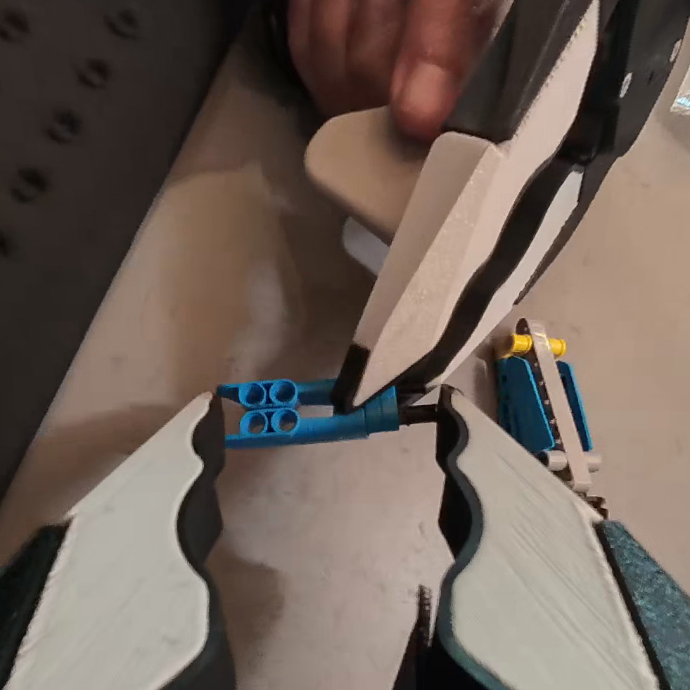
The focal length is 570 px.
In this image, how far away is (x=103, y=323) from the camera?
0.18 meters

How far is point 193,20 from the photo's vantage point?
212 millimetres

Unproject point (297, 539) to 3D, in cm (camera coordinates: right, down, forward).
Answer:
(-1.6, 6.4, 17.5)

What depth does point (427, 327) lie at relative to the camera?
0.450ft

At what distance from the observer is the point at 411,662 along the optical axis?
17.2 cm

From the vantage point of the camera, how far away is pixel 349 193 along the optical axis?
6.10 inches

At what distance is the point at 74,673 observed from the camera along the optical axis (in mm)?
61

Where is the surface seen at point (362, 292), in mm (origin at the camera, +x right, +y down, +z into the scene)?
(6, -16, 219)

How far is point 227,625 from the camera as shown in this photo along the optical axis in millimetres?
158

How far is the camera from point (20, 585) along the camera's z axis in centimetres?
7.4

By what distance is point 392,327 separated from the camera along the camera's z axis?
0.14 m

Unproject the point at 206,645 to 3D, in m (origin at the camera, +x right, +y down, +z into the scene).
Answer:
(-0.018, 0.038, 0.065)
